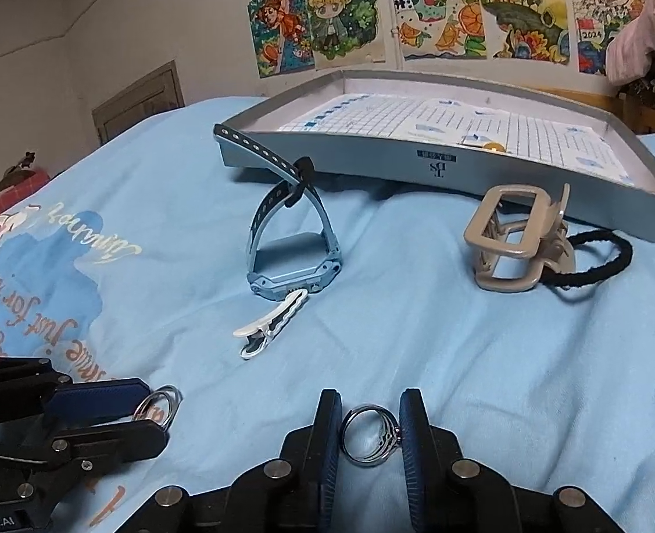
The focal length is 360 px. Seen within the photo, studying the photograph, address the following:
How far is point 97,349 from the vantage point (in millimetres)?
170

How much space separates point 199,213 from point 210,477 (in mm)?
213

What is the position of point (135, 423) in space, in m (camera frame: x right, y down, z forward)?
(-0.077, 0.058, 0.115)

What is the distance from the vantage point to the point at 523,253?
0.140 meters

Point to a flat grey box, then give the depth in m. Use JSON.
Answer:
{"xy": [479, 162], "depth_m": 0.191}

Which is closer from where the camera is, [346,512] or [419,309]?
[346,512]

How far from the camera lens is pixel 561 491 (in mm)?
54

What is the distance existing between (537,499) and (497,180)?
177 millimetres

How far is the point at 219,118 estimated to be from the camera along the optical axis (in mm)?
378

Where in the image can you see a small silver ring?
[370, 436]

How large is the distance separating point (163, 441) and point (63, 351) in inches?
4.42

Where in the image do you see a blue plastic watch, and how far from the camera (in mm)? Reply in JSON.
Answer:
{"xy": [293, 249], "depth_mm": 218}

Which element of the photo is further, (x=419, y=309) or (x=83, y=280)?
(x=83, y=280)

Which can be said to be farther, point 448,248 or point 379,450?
point 448,248

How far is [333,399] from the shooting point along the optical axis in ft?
0.354

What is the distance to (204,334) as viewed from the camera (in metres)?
0.166

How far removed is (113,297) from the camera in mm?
202

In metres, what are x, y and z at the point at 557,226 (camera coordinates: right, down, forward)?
(0.107, -0.022, 0.143)

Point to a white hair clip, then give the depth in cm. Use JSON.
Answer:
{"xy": [270, 328], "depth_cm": 16.2}

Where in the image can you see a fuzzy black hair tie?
[604, 267]

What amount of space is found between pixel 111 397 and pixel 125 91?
2070mm

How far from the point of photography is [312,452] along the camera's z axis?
0.272 ft
